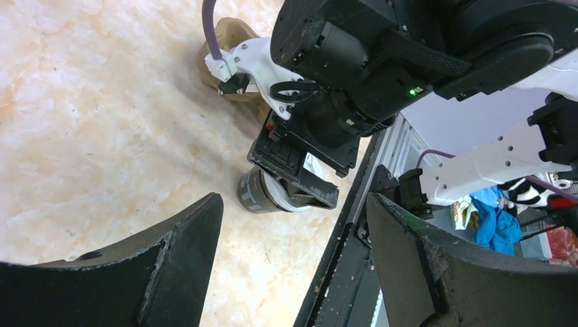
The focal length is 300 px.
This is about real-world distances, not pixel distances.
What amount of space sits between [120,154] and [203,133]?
0.382 feet

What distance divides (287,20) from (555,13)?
0.450 feet

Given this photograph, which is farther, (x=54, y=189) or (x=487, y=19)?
(x=54, y=189)

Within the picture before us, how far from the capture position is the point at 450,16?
0.167 metres

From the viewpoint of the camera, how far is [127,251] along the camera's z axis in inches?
3.05

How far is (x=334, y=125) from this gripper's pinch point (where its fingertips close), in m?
0.122

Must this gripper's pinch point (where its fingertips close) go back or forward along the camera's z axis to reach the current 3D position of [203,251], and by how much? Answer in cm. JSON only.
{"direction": "back", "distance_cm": 3.0}

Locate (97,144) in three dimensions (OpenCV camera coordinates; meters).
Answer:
(-0.238, -0.024, 0.352)

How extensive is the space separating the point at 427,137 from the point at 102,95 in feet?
2.576

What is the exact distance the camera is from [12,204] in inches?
11.48

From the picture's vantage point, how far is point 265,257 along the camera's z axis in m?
0.443

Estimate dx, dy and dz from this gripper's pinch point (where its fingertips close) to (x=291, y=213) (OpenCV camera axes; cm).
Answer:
(-0.4, 6.5, 34.7)

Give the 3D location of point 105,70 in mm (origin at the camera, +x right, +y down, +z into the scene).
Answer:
(-248, -122, 383)

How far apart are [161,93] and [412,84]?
0.353 metres

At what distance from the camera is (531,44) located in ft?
0.473

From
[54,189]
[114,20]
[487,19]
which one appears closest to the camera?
[487,19]

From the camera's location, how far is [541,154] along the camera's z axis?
33.6cm

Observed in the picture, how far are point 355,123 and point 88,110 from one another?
325 millimetres

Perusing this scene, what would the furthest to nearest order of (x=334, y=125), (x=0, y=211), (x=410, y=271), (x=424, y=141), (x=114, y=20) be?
(x=424, y=141) > (x=114, y=20) > (x=0, y=211) > (x=334, y=125) > (x=410, y=271)

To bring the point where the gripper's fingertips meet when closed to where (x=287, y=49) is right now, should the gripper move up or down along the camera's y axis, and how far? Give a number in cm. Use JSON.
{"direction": "up", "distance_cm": 8.7}

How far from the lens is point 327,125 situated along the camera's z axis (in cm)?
25.8

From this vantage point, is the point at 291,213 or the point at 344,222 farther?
the point at 344,222

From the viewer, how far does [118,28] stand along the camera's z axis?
410mm

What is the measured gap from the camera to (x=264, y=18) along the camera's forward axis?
60.2 cm

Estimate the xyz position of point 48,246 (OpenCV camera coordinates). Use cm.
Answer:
(-25.2, 8.6, 29.8)

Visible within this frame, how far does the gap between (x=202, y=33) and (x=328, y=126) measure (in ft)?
1.162

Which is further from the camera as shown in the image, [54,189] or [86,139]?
[86,139]
